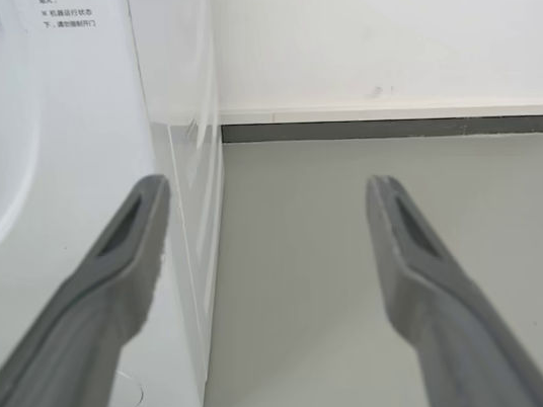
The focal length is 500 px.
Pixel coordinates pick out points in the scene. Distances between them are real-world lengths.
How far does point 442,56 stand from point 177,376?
72.6 cm

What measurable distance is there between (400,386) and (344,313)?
0.121 meters

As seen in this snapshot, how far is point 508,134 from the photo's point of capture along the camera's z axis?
1.018 meters

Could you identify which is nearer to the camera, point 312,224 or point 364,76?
point 312,224

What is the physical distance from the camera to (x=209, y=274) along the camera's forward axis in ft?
2.161

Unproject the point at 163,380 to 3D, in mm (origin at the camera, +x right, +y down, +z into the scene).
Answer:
(-109, 176, 511)

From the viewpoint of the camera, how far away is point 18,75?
0.310 metres

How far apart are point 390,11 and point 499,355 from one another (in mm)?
882

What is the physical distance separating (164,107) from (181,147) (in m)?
0.079

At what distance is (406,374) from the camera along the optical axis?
62.9 cm

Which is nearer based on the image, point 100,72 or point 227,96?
point 100,72

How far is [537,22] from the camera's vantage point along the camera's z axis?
87.0 cm

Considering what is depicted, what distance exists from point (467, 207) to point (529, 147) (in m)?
0.244

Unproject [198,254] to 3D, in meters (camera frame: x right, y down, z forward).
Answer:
(-0.079, 0.053, 0.532)

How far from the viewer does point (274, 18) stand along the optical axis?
866 millimetres

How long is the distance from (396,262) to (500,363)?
25mm

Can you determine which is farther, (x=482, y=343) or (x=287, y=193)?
(x=287, y=193)

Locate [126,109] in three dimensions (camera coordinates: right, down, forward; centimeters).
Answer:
(-9.3, -6.0, 31.1)

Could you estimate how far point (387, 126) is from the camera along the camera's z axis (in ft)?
3.281

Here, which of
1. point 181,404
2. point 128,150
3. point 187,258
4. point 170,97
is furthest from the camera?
point 181,404

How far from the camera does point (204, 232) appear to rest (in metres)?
0.594

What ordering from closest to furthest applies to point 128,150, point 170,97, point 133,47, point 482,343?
point 482,343 → point 133,47 → point 128,150 → point 170,97

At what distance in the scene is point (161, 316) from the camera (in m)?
0.445
